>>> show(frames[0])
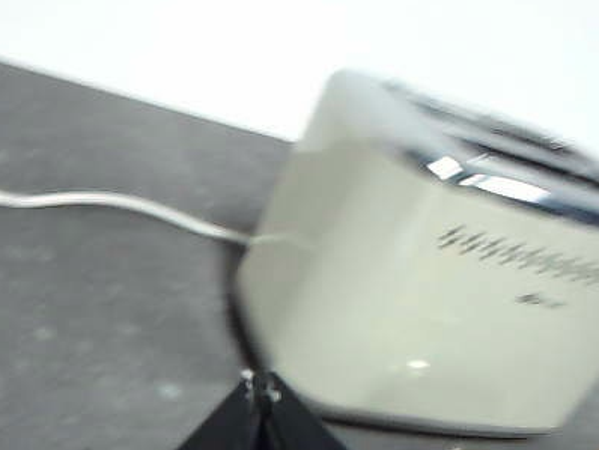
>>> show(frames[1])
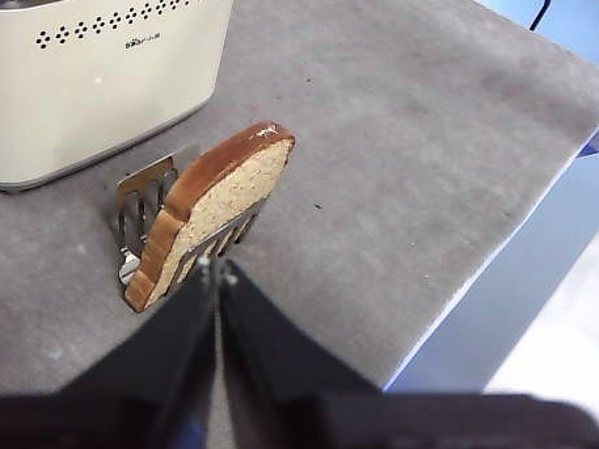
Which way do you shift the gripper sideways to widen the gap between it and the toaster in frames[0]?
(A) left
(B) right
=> A
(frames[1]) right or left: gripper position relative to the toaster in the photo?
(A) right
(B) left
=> A
